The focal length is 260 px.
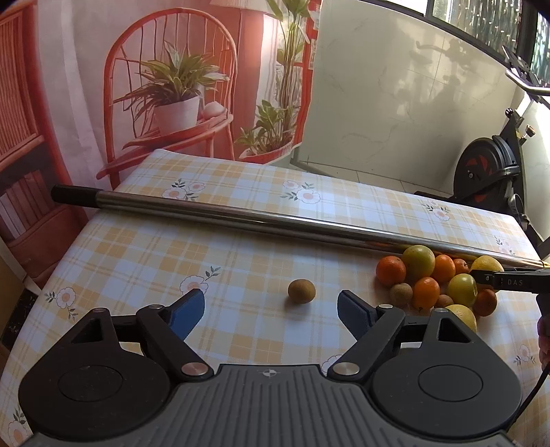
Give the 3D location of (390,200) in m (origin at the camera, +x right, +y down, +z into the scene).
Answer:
(0.219, -0.059, 0.433)

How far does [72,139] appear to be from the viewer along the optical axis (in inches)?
15.10

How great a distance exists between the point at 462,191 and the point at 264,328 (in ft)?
4.59

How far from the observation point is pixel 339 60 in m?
1.03

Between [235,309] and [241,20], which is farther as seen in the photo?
[241,20]

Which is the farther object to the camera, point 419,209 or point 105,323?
point 419,209

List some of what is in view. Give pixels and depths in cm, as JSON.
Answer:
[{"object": "small brown fruit", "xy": [301, 291], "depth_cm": 25.9}]

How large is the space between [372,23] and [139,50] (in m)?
1.10

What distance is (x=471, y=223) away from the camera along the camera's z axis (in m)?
0.41

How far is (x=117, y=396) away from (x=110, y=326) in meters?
0.04

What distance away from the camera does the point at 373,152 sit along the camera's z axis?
136.0 cm

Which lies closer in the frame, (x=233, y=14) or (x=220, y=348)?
(x=220, y=348)

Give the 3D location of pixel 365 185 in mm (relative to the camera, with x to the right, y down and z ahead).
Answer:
(183, -90, 466)

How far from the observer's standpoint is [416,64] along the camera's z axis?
3.154 ft

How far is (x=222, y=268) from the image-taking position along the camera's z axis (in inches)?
11.63

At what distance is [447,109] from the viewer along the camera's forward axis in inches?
42.76

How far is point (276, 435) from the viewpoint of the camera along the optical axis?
3.9 cm

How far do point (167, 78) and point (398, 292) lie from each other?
2.081 feet
